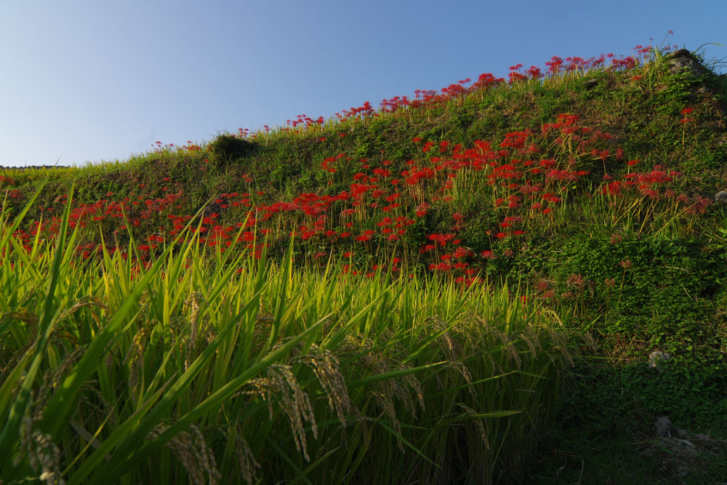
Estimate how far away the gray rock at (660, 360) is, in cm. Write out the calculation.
Opposite edges: (648, 358), (670, 358)
Actual size ≈ 20.5 cm
Size in the image = 670 - 648 = 22 px
Focal length ≈ 430 px
Distance from the camera = focal length * actual size / size in the image = 430 * 20.5 / 22 = 400.7 cm
